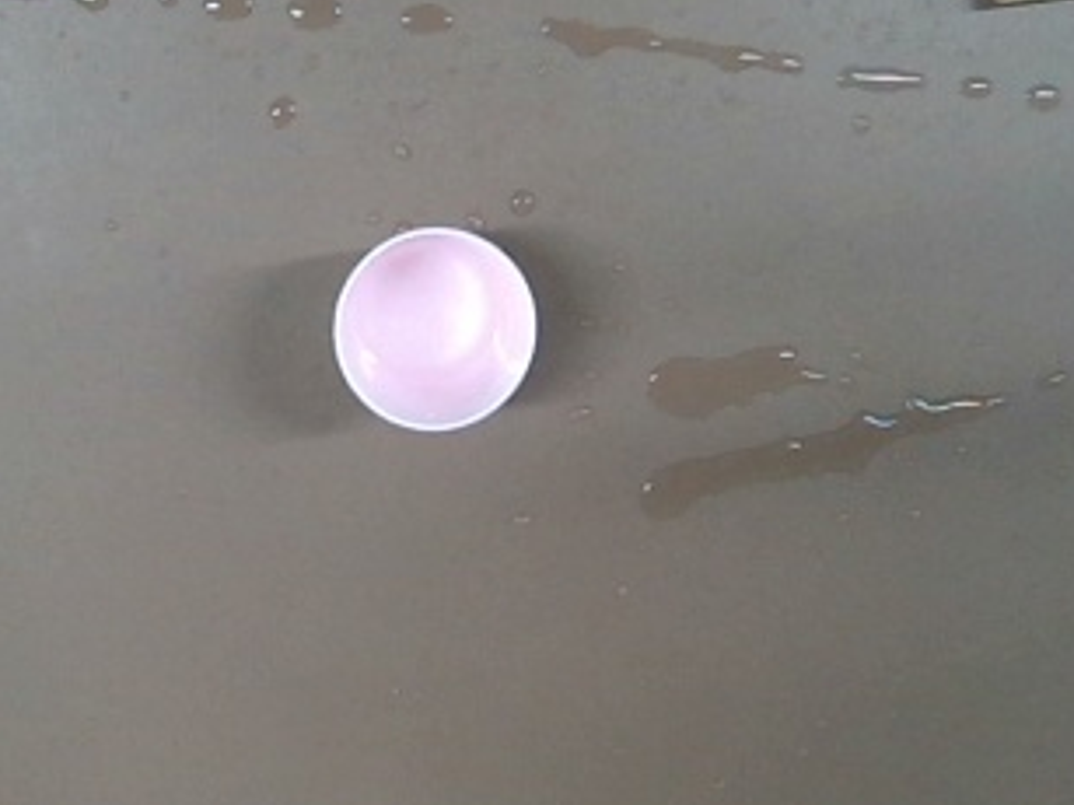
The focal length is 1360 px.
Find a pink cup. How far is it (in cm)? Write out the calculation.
Position in the image: (439, 313)
Edge pixels: (334, 329), (533, 329)
Apparent span = 533 - 334 = 199 px
Real span: about 8.2 cm
Depth = focal length * real span / apparent span = 1360 * 8.2 / 199 = 56.0 cm
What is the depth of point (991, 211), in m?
0.59
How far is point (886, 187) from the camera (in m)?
0.58
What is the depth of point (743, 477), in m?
0.61
